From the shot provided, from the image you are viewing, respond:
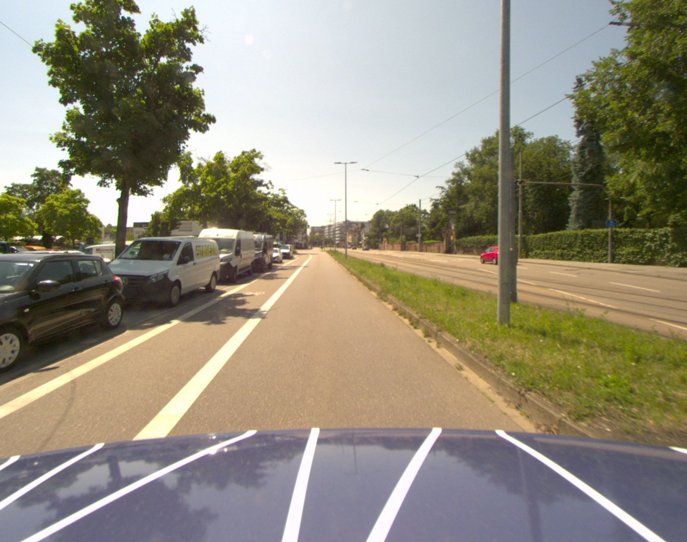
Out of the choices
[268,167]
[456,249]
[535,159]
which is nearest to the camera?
[268,167]

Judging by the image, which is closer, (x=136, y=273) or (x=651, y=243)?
(x=136, y=273)

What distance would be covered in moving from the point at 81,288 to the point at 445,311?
23.4 ft

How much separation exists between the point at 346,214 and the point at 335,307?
91.5ft

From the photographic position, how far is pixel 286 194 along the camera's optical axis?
30.6 meters

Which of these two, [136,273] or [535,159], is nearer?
[136,273]

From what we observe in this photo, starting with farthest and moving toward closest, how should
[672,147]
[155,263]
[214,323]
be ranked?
[672,147]
[155,263]
[214,323]

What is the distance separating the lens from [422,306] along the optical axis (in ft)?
28.0

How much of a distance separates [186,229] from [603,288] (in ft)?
209

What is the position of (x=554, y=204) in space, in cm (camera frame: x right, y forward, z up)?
(2420, 4335, 785)

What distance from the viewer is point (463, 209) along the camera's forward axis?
5469 cm

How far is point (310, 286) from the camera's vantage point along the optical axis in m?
14.7

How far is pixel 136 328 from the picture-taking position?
7514 millimetres

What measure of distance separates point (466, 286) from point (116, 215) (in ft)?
43.9

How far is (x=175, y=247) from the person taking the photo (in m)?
10.0

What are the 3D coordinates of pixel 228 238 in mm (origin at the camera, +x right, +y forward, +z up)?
(-5358, 16122, 1507)

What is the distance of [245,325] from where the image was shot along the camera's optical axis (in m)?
7.70

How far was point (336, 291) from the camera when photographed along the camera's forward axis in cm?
1302

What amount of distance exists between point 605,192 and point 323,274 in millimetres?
24667

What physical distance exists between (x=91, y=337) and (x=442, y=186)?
57.1 metres

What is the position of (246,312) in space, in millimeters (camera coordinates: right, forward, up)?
(-2542, 9220, -1071)

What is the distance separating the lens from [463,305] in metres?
9.03

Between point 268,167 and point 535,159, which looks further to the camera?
point 535,159
